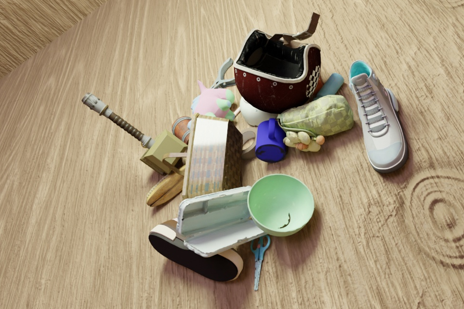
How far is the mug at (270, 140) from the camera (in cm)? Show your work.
Opposite edges: (270, 118), (270, 162)
Physical size parallel to the image plane ≈ 11.7 cm
Size in pixels = 162 - 118 = 44 px
Focal length ≈ 440 px
Depth = focal length * physical size / size in pixels = 440 * 11.7 / 44 = 117.0 cm
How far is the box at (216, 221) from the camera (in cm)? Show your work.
Opposite edges: (176, 231), (248, 208)
Physical size parallel to the image plane ≈ 17.2 cm
Size in pixels = sqrt((248 - 176)^2 + (231 - 208)^2) = 76 px
Depth = focal length * physical size / size in pixels = 440 * 17.2 / 76 = 99.6 cm
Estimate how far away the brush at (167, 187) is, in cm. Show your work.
Opposite edges: (149, 206), (181, 175)
Physical size parallel to the image plane ≈ 13.3 cm
Size in pixels = sqrt((181 - 149)^2 + (206 - 175)^2) = 45 px
Depth = focal length * physical size / size in pixels = 440 * 13.3 / 45 = 130.0 cm
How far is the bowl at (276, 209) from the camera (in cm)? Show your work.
Opposite edges: (247, 205), (314, 205)
Physical size parallel to the image plane ≈ 15.3 cm
Size in pixels = 314 - 247 = 67 px
Depth = focal length * physical size / size in pixels = 440 * 15.3 / 67 = 100.5 cm
